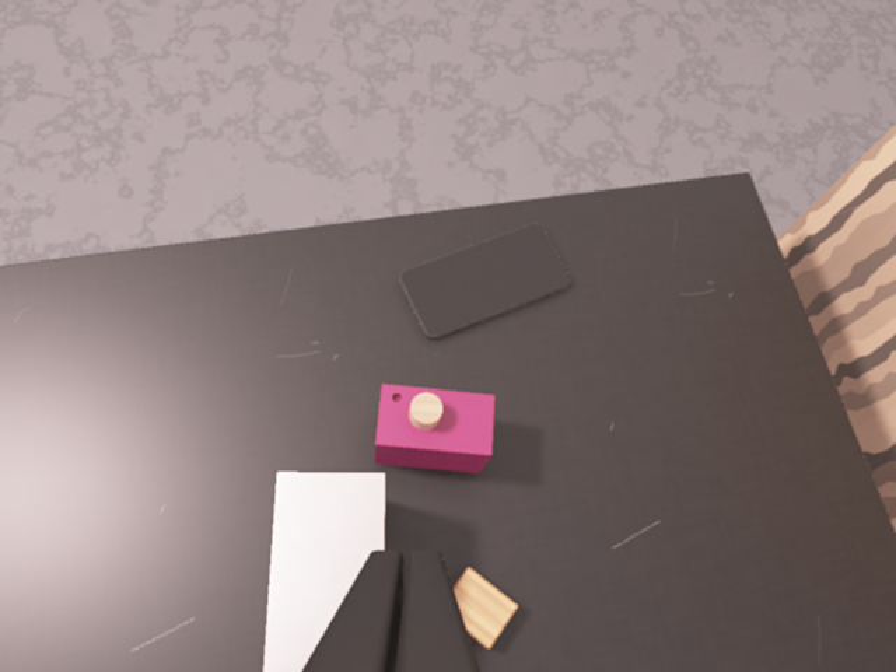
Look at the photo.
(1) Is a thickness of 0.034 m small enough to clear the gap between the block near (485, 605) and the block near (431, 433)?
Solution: yes
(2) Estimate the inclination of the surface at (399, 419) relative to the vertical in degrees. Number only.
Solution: 90
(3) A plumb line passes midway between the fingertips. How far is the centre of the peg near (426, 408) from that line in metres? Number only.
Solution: 0.144
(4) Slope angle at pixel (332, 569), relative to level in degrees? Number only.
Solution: 0
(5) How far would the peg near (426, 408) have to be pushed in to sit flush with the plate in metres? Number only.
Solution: 0.017
